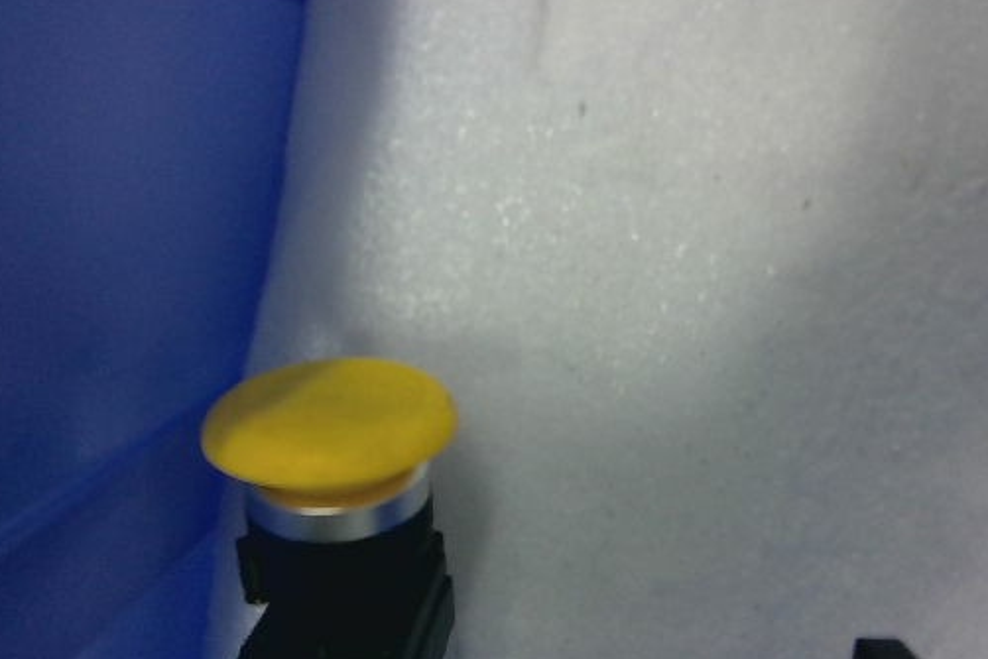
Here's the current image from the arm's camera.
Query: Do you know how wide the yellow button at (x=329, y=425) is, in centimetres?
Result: 3.8 cm
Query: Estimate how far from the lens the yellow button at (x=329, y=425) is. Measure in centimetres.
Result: 13.7 cm
